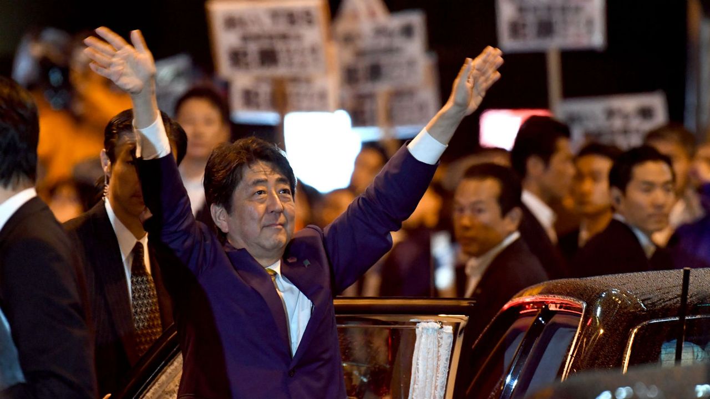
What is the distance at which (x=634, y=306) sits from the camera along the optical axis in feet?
21.9

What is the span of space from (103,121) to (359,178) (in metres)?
2.76

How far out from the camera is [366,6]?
27234 mm

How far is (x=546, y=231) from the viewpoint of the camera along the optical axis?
14.5m

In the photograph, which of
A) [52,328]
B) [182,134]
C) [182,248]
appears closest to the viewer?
[52,328]

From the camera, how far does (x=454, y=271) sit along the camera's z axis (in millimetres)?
15094

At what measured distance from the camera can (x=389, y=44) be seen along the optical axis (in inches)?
998

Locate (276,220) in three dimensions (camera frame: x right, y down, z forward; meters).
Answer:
(-0.27, 0.07, 7.14)

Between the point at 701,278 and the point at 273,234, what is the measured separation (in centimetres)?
146

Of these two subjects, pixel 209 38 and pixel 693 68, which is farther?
pixel 209 38

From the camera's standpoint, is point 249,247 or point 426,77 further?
point 426,77

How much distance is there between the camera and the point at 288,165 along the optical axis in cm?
747

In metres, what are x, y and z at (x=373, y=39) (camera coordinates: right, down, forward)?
(0.22, -1.97, 25.55)

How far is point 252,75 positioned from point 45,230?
1666 cm

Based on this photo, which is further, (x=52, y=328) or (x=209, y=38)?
(x=209, y=38)

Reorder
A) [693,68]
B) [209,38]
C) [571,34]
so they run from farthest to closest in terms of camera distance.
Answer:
1. [209,38]
2. [693,68]
3. [571,34]

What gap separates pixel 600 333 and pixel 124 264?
8.38 ft

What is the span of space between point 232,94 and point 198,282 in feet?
55.5

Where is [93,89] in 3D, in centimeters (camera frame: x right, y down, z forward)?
(-263, -111, 2094)

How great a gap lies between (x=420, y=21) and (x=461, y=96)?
17.4 metres

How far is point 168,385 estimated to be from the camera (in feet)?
26.3

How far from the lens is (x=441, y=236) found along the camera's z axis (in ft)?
63.9

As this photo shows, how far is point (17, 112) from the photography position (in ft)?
19.6
